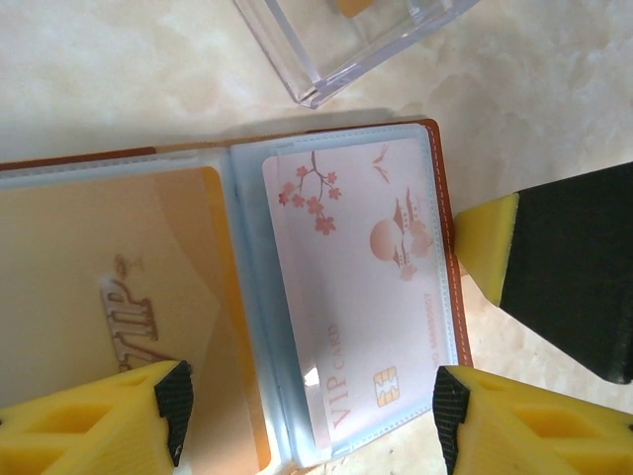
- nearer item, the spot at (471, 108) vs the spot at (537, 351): the spot at (471, 108)
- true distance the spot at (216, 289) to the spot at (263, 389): 1.2in
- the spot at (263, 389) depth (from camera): 4.2in
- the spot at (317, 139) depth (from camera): 4.5in
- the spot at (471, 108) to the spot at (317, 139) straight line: 3.2in
